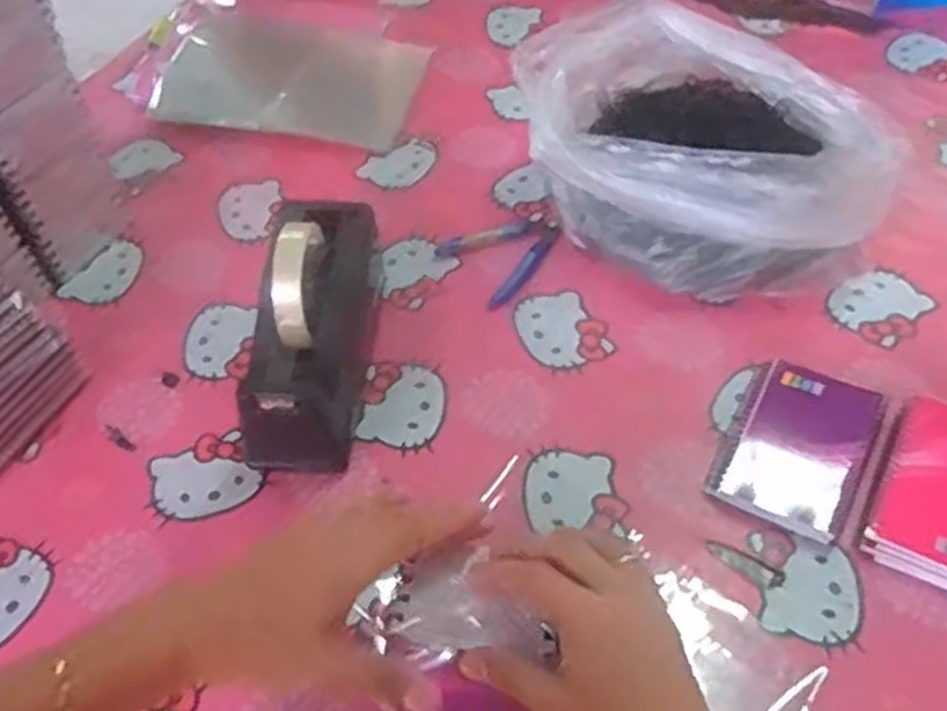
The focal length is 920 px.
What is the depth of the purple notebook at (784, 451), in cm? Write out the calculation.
Edges: (831, 377), (768, 522)
Actual size ≈ 11.6 cm
Size in pixels = sqrt((831 - 768)^2 + (522 - 377)^2) = 158 px
Depth = focal length * actual size / size in pixels = 920 * 11.6 / 158 = 67.5 cm
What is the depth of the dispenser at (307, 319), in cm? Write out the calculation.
Edges: (341, 201), (286, 471)
Actual size ≈ 20.7 cm
Size in pixels = sqrt((341 - 286)^2 + (471 - 201)^2) = 276 px
Depth = focal length * actual size / size in pixels = 920 * 20.7 / 276 = 69.0 cm
